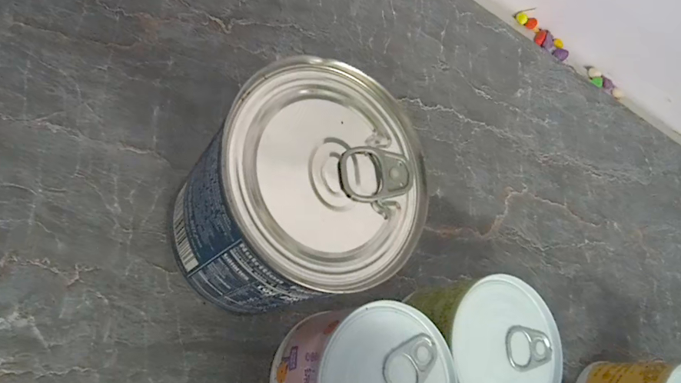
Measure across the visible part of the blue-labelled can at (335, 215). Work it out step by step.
Physical span: about 8.5 cm
Edges: (211, 141), (408, 259)
Span in pixels = sqrt((408 - 211)^2 + (259 - 141)^2) = 230 px
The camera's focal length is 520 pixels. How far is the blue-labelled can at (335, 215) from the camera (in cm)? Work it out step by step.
Depth = focal length * physical span / span in pixels = 520 * 8.5 / 230 = 19.2 cm
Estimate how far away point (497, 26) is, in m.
0.415
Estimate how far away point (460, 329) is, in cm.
26.4
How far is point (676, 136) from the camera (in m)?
0.487
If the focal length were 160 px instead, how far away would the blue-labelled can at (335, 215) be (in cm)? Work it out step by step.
Depth = focal length * physical span / span in pixels = 160 * 8.5 / 230 = 5.9 cm
